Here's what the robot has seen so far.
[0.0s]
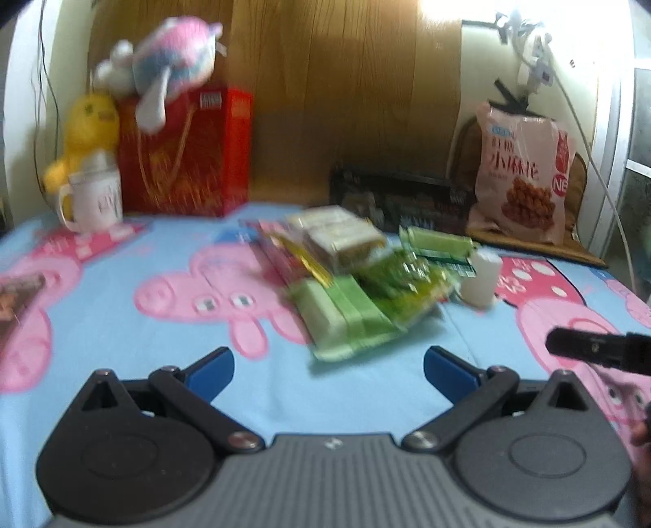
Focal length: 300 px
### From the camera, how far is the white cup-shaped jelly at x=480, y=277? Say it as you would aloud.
twenty-six centimetres

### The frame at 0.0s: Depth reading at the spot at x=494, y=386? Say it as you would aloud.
eight centimetres

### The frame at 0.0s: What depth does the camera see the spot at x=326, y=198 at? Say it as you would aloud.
fifty-four centimetres

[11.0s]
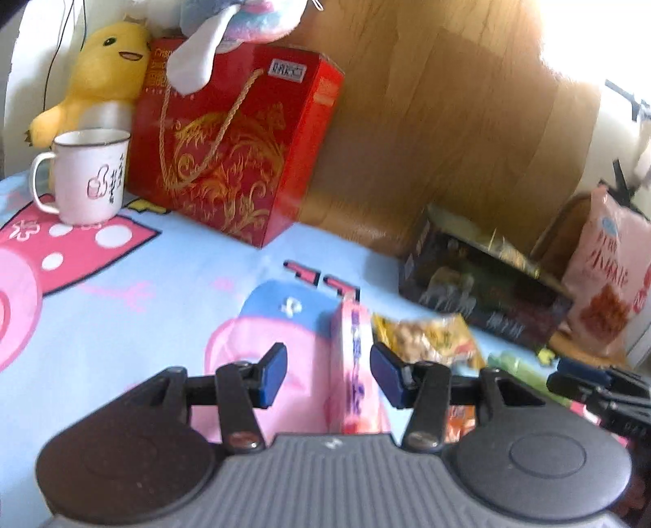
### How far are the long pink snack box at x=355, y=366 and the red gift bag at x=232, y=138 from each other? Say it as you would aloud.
twenty-three centimetres

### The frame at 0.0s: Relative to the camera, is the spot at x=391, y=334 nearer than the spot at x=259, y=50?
yes

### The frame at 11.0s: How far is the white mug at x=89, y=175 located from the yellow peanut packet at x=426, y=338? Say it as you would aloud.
thirty-three centimetres

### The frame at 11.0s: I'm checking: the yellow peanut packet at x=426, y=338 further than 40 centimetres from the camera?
no

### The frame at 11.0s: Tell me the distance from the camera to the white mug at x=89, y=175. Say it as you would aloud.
twenty centimetres

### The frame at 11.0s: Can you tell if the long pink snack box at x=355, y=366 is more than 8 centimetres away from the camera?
yes

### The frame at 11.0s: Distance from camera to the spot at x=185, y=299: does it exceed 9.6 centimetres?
yes

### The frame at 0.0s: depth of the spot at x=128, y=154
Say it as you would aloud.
thirty-eight centimetres

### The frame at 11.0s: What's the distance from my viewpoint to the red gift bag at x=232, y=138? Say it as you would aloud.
twenty-five centimetres

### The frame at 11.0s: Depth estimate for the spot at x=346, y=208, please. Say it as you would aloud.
forty-one centimetres

